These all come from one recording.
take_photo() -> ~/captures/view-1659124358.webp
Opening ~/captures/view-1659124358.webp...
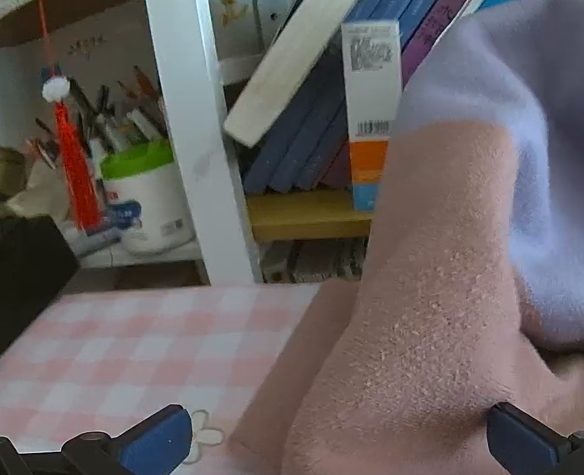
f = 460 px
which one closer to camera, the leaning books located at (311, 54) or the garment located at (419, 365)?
the garment

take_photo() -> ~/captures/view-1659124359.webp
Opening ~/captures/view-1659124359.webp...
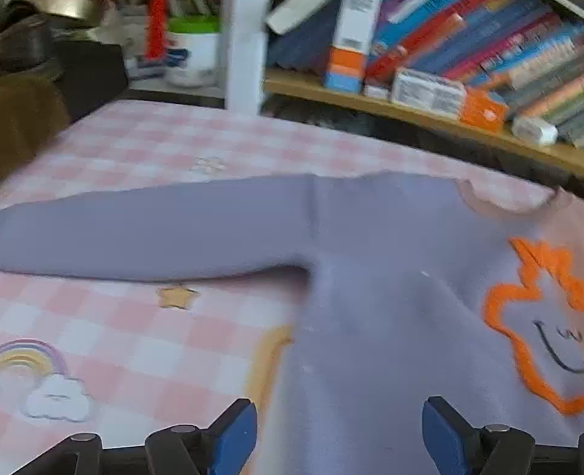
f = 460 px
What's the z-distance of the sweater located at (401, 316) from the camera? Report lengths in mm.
285 mm

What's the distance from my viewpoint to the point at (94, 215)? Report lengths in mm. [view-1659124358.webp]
398 mm

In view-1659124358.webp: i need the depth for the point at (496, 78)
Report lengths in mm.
181 mm

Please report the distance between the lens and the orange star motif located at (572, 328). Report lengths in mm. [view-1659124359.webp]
294 mm

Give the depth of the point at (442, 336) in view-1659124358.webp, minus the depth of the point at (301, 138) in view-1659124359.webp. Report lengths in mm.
-409 mm

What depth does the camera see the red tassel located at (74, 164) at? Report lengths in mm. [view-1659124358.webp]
376 mm

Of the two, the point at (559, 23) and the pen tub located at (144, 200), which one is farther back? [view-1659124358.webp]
the pen tub located at (144, 200)

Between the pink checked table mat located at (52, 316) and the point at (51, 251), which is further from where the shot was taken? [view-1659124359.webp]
the point at (51, 251)

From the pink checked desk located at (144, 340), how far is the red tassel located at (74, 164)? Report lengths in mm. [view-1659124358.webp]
179 mm

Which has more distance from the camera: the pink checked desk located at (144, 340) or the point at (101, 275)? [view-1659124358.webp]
the point at (101, 275)

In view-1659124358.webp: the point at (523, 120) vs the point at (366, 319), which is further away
the point at (523, 120)

